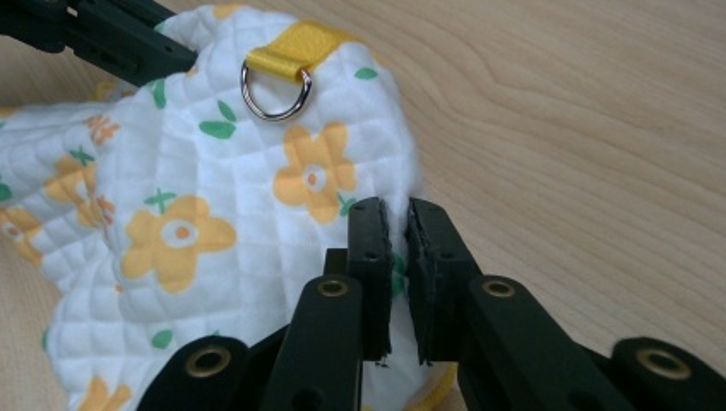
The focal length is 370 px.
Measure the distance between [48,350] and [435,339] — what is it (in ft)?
0.323

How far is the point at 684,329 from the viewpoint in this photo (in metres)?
0.110

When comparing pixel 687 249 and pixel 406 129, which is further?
pixel 687 249

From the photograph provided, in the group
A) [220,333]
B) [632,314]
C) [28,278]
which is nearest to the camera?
[220,333]

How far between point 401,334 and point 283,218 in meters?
0.039

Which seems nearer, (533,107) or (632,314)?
(632,314)

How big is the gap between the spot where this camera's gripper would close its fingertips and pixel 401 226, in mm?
21

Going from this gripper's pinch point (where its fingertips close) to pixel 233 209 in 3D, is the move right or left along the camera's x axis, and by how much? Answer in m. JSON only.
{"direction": "left", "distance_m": 0.040}

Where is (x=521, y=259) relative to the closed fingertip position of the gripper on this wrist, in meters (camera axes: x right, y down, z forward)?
(0.045, 0.012, 0.014)

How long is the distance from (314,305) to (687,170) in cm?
14.6

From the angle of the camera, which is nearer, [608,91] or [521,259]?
[521,259]

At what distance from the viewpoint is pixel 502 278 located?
0.071 m

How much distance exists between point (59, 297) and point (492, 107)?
0.191 meters

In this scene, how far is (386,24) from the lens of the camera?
0.636 feet

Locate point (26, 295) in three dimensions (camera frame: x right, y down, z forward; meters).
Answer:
(-0.134, 0.036, 0.148)

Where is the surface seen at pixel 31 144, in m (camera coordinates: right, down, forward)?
(-0.092, -0.017, 0.103)

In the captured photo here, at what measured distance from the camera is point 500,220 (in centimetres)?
13.4

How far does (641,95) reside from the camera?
151 millimetres

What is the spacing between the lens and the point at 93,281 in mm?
93

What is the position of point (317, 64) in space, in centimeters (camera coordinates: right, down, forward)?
(-1.1, -3.4, 9.0)

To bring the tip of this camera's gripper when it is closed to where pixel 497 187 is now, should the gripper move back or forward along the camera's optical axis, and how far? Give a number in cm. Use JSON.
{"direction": "forward", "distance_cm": 2.8}

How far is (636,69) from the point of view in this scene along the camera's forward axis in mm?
157

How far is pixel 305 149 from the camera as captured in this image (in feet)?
0.303

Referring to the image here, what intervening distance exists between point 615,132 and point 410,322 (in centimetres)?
11.9

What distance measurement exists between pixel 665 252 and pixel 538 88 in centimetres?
8.0

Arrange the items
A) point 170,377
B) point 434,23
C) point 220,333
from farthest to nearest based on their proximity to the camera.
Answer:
point 434,23 > point 220,333 > point 170,377

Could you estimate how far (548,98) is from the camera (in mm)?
156
